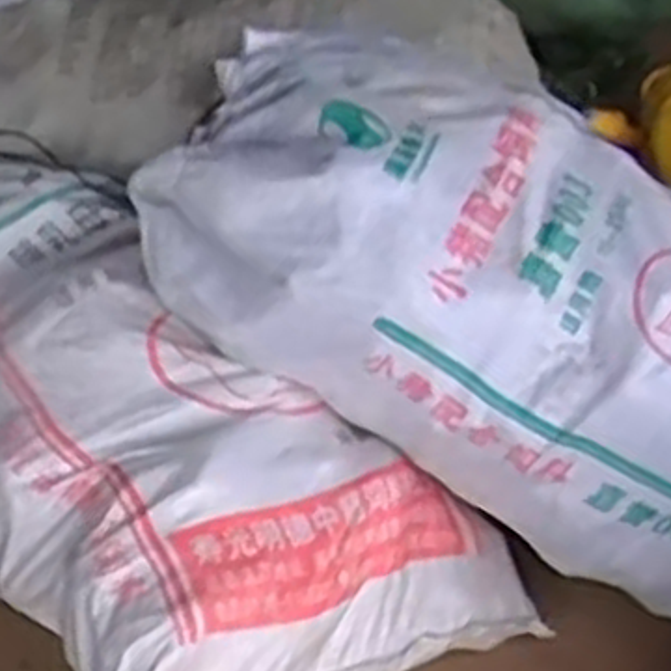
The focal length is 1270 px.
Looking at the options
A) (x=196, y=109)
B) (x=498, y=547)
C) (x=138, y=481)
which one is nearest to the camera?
(x=138, y=481)

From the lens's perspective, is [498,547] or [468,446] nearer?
[468,446]

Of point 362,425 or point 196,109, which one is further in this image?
point 196,109

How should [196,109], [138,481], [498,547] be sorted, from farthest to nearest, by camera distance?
1. [196,109]
2. [498,547]
3. [138,481]

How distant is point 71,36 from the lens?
5.818 feet

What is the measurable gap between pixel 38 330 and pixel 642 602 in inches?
27.86

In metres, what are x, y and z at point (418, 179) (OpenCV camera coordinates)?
(0.082, -0.153, 1.270)

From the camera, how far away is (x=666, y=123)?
1.890m

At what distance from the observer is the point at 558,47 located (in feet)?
7.228

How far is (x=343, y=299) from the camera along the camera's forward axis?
1.236 metres

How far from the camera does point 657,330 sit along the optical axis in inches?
49.29

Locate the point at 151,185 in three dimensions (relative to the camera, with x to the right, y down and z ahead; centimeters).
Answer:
(-19.0, -15.4, 134.0)

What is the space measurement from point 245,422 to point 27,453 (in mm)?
225

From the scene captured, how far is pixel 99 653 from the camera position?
1178mm

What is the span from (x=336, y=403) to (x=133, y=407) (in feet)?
0.685

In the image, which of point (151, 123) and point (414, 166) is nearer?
point (414, 166)

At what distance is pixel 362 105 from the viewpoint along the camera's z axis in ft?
4.396

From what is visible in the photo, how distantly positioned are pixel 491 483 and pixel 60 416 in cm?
44.9

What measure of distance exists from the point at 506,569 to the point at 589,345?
0.983ft

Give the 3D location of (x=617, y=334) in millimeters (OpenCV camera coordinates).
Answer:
(280, -1, 1257)

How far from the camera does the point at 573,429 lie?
1.246m

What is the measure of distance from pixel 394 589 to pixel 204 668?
22.0cm

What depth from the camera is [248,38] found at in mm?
1642
